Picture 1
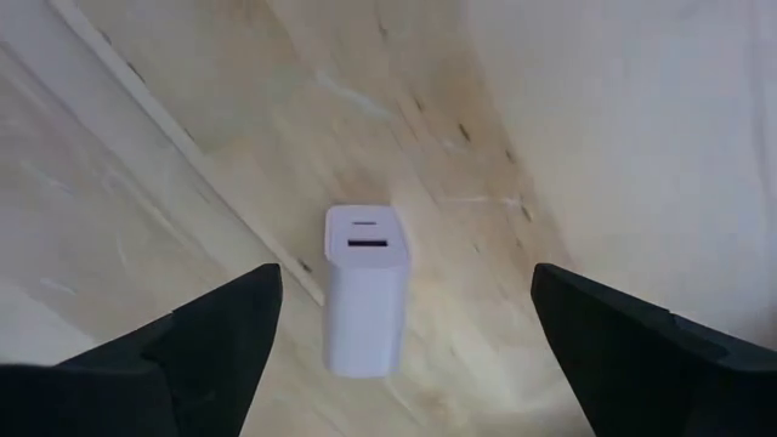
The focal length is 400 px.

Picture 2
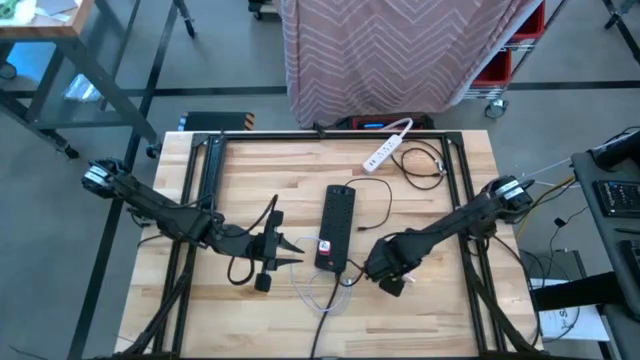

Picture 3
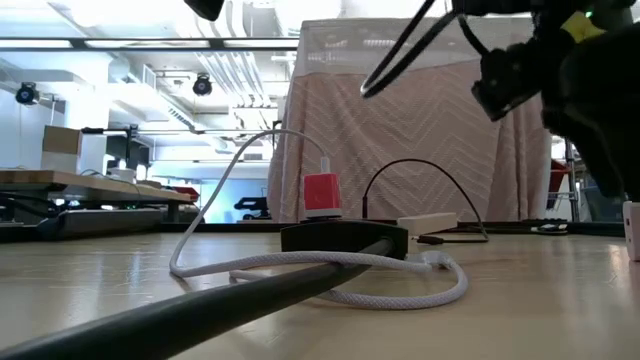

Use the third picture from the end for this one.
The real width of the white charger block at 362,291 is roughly 2.5 cm.
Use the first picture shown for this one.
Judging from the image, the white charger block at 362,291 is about 6.2 cm long.
